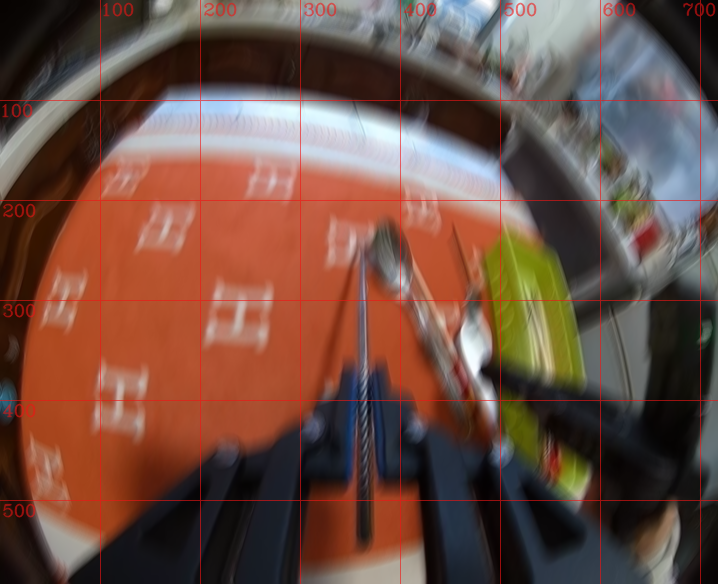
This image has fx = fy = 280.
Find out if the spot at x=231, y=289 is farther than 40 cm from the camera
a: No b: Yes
a
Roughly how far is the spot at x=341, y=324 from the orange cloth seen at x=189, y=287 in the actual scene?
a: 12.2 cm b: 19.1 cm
a
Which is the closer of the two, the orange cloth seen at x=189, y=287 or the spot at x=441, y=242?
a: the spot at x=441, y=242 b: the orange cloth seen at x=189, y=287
b
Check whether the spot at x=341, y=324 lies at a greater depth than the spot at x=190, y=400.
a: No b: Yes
b
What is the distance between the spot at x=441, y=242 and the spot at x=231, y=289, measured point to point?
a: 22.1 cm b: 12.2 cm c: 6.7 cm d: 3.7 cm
a
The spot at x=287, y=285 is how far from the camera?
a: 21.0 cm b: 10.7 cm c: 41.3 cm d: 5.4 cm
a
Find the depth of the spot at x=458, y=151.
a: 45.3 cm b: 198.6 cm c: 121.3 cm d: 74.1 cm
a
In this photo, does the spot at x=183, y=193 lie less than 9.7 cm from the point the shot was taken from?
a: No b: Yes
a
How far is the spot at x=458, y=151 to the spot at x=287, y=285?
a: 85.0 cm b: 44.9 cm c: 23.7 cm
b
